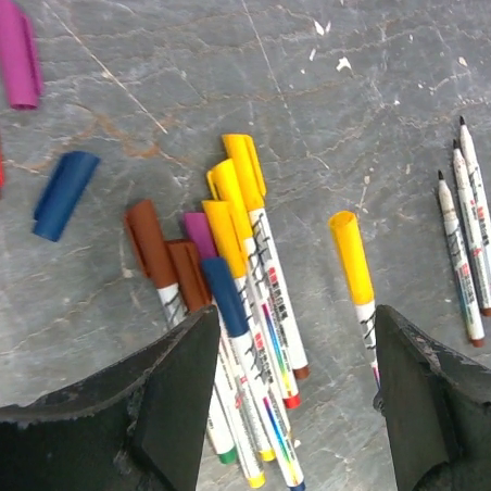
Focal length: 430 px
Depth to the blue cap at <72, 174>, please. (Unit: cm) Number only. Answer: 18.2
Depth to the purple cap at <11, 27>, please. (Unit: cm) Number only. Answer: 17.0
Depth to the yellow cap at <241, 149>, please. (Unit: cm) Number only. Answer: 21.9
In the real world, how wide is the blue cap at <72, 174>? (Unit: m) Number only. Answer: 0.013
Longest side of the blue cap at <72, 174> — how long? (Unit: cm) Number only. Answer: 4.0
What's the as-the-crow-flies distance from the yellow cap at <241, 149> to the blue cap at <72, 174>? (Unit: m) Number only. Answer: 0.080
